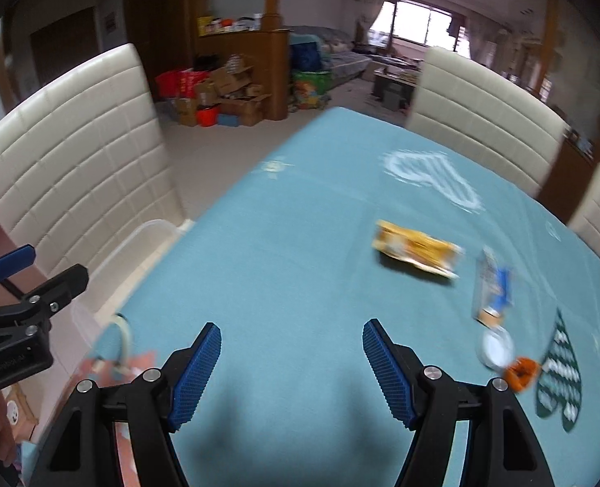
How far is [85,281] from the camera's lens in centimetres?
11.5

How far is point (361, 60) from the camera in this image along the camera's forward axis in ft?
10.753

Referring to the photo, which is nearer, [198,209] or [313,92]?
[198,209]

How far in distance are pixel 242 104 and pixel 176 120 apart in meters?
0.817

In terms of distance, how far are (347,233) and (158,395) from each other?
213 millimetres

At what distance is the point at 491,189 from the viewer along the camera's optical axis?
33.4 cm

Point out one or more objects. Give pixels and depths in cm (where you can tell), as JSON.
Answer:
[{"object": "orange scrap", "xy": [521, 371]}, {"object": "teal tablecloth", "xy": [292, 247], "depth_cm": 22.8}, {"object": "yellow wrapper", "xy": [416, 249], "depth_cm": 21.3}, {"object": "white round lid", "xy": [496, 347], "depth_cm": 16.4}, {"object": "clear blue-printed wrapper", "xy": [492, 288]}]

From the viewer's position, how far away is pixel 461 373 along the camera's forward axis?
0.157 meters

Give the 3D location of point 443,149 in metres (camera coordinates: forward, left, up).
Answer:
(0.395, -0.271, 0.180)

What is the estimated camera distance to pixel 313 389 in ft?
0.498

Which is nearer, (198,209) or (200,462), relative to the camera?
(200,462)

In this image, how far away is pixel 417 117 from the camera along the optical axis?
49.3cm

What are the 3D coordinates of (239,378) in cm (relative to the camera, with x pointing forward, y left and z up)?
(15.4, 4.2, -9.3)

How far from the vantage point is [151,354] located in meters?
0.156

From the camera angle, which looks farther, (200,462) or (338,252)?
(338,252)

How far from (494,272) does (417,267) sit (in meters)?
0.084

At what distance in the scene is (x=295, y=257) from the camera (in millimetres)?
222

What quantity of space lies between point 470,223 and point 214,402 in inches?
13.22
